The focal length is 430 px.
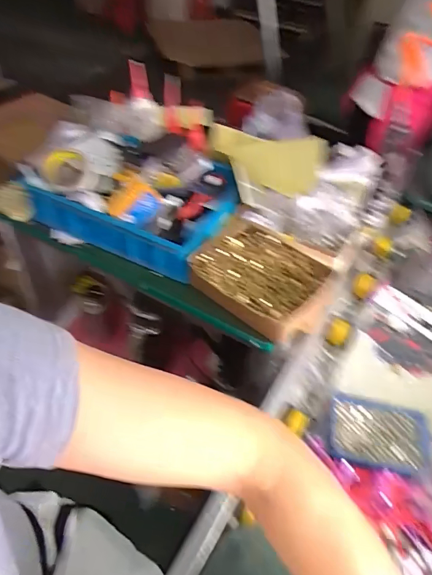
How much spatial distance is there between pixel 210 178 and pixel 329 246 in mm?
279

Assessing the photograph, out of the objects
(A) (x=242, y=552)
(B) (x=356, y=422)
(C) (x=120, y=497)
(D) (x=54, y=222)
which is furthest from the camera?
(C) (x=120, y=497)

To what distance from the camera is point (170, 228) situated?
791 millimetres

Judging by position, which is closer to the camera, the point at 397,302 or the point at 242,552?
the point at 242,552

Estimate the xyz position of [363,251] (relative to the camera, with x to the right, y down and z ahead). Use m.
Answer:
(0.309, -0.076, 0.894)

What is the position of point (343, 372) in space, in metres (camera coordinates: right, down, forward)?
(0.229, 0.153, 0.766)

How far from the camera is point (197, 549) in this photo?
488mm

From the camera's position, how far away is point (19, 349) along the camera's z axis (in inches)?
8.88

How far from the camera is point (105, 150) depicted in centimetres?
94.5

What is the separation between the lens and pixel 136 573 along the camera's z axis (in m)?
0.55

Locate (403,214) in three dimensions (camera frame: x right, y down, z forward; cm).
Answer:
(45.9, -17.8, 104.4)

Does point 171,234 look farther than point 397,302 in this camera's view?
No

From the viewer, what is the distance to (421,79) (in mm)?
1166

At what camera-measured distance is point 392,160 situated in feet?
3.46

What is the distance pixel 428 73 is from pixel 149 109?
29.59 inches

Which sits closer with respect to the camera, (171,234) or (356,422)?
(356,422)

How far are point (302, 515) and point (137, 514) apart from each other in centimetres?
99.6

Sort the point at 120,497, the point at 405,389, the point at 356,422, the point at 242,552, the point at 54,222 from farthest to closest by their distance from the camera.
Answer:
the point at 120,497, the point at 54,222, the point at 405,389, the point at 356,422, the point at 242,552

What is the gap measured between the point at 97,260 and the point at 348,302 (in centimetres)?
50.4

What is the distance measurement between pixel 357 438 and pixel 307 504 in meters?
0.39

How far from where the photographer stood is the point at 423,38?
1.04 m

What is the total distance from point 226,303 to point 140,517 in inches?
29.51

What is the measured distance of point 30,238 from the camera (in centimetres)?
89.4
